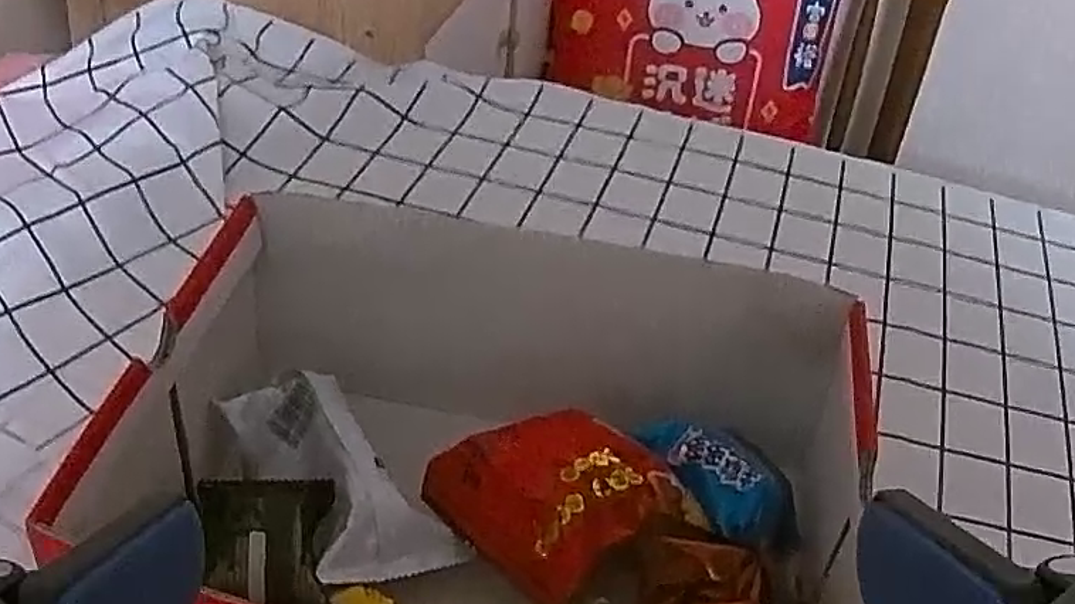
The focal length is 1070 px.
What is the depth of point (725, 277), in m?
0.448
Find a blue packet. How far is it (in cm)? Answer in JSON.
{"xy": [721, 467], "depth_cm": 42.9}
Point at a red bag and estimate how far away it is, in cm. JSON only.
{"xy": [550, 488], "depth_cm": 39.5}
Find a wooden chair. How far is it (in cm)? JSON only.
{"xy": [898, 41], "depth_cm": 121.1}
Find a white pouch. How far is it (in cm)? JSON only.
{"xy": [316, 453], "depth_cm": 44.0}
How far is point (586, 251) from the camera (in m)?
0.454
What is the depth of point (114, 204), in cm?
59.2
